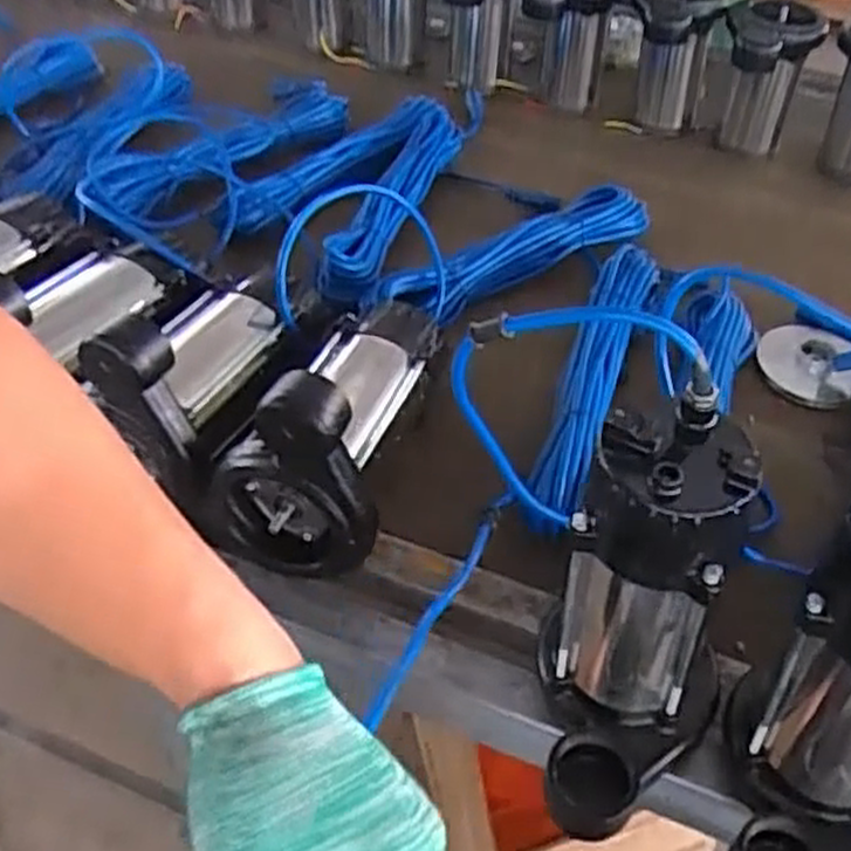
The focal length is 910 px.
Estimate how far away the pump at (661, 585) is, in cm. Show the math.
Edges: (690, 387), (597, 839)
True size ≈ 26.6 cm
Apparent size = sqrt((690 - 597)^2 + (839 - 387)^2) = 461 px
Distance from the camera = focal length * true size / apparent size = 910 * 26.6 / 461 = 52.5 cm
